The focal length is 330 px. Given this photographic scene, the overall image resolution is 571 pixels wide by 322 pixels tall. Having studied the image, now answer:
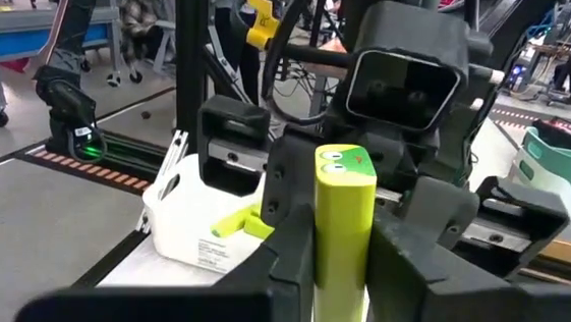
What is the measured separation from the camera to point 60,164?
213.6 cm

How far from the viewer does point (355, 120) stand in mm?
163

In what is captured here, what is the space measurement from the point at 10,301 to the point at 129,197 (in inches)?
28.66

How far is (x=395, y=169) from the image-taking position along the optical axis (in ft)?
0.527

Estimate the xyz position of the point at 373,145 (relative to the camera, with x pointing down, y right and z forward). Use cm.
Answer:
(-0.8, 4.2, 15.8)

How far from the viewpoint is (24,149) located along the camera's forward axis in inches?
88.37

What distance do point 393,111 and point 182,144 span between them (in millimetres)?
407

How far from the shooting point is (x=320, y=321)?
0.093 meters

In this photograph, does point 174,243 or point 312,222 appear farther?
point 174,243

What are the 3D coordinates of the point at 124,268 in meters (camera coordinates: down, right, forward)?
(0.128, -0.191, 0.398)

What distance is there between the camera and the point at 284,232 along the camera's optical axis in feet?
0.268

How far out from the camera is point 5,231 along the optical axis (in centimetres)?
159.6

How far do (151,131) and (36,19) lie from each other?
136.4 centimetres

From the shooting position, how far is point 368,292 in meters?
0.090

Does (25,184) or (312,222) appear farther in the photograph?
(25,184)

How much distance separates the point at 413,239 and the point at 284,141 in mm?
89

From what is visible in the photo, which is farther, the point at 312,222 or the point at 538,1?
the point at 538,1

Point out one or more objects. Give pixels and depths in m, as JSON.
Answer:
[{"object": "bar-shaped block", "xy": [341, 235], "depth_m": 0.082}]
